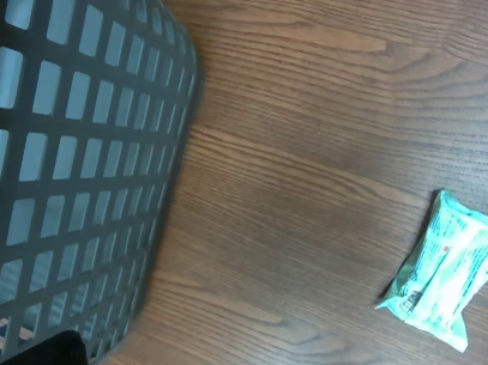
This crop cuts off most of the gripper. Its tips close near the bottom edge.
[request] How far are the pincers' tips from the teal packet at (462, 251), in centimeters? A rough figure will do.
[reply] 29 cm
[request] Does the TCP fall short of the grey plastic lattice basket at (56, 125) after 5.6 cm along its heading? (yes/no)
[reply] Yes
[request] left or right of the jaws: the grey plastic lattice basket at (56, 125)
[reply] Left
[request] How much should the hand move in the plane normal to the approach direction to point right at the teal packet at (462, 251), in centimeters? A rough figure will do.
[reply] 16 cm right and 11 cm down
